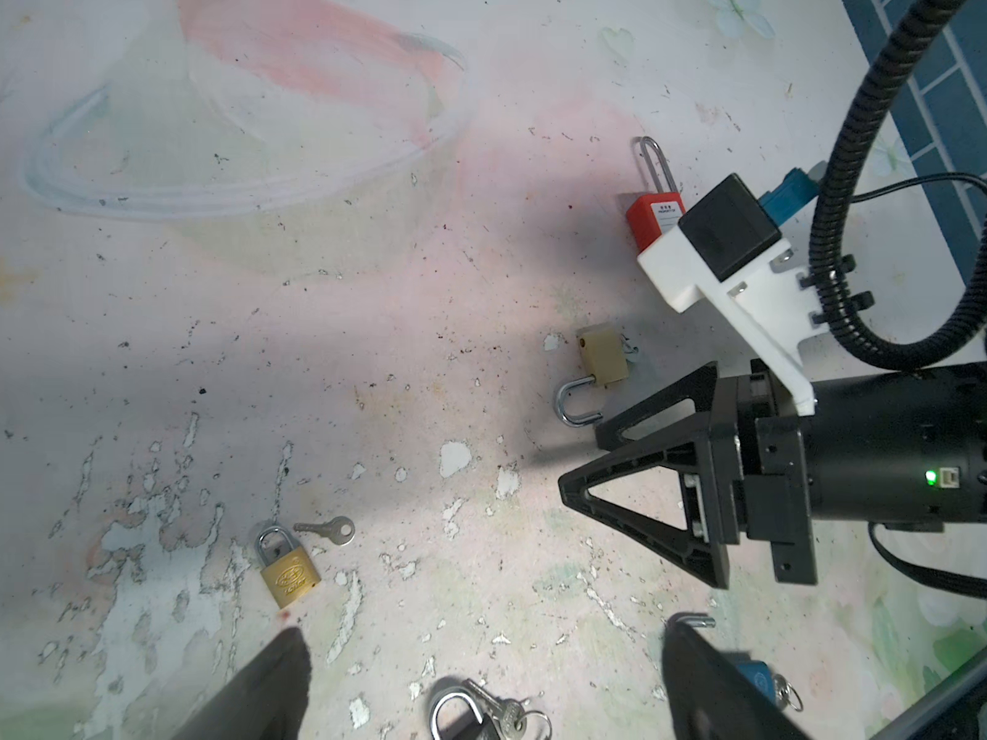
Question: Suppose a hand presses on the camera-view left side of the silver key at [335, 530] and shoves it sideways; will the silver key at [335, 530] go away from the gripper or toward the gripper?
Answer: toward the gripper

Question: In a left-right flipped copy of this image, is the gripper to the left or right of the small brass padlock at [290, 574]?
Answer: left

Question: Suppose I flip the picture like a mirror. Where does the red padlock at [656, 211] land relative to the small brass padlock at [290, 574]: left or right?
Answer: left

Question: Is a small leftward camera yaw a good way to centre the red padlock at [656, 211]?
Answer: no

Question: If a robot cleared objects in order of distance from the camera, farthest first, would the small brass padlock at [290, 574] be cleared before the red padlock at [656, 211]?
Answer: no

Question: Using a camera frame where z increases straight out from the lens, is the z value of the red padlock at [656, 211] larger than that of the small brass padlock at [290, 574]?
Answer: yes

